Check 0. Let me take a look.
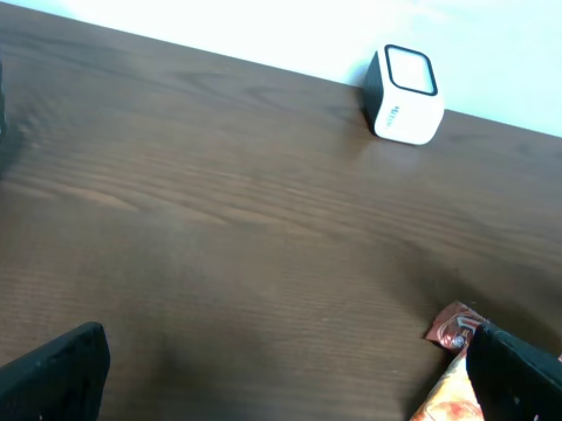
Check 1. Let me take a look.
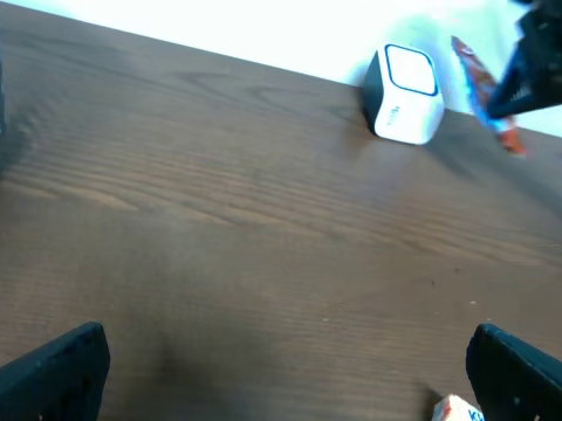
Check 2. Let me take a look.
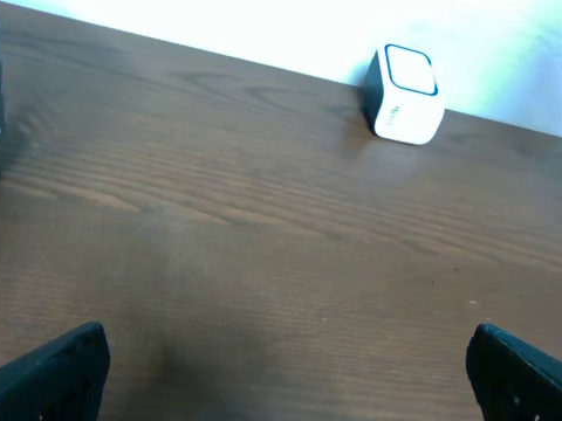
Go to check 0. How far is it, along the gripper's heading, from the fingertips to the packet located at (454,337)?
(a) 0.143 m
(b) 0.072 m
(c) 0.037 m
(a)
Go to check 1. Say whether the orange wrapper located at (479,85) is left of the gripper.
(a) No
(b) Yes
(a)
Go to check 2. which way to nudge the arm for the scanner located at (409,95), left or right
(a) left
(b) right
(b)
